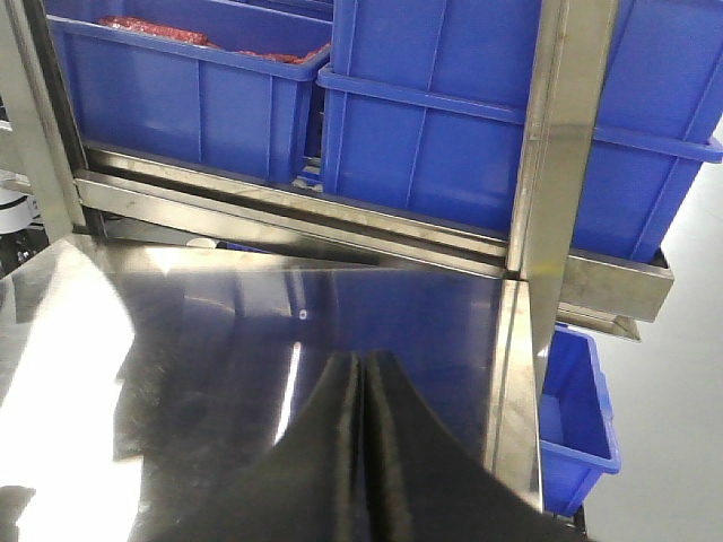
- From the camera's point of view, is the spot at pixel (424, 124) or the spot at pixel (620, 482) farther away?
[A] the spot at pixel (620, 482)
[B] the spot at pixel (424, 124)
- [A] the spot at pixel (620, 482)
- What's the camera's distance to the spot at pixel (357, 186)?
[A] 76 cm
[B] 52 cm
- [A] 76 cm
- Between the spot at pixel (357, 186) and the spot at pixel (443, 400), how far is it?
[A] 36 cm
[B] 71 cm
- [A] 36 cm
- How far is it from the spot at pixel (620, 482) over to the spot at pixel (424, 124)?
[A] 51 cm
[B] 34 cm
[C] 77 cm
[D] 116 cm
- [D] 116 cm
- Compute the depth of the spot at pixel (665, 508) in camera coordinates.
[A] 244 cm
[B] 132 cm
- [B] 132 cm
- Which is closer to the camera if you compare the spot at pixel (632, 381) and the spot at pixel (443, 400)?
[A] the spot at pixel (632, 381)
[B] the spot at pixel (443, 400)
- [B] the spot at pixel (443, 400)
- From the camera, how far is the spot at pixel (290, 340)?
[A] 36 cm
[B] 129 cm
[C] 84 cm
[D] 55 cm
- [D] 55 cm
